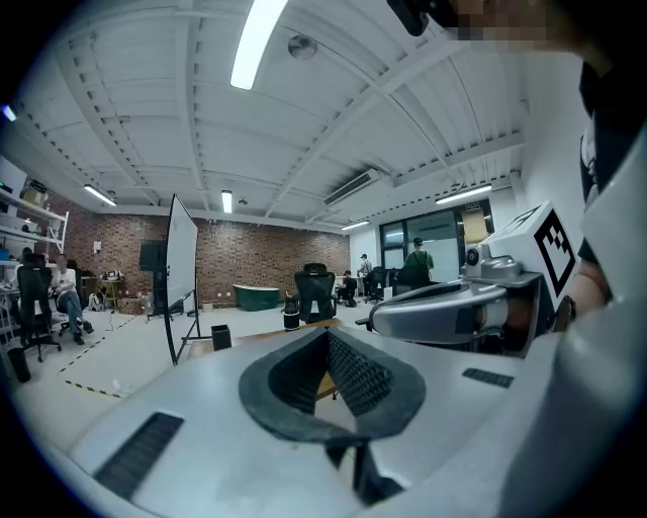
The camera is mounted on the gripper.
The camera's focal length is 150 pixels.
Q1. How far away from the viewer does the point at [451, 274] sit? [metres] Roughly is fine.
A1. Roughly 3.57 metres.

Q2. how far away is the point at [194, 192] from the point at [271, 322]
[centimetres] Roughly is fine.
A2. ~358 centimetres

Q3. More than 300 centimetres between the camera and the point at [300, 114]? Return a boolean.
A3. false

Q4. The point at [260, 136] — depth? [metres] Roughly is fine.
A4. Maybe 1.74 metres.

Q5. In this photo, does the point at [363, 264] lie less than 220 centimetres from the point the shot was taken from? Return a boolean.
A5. false

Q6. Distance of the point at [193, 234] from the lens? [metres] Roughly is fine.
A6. It's 1.64 metres away.

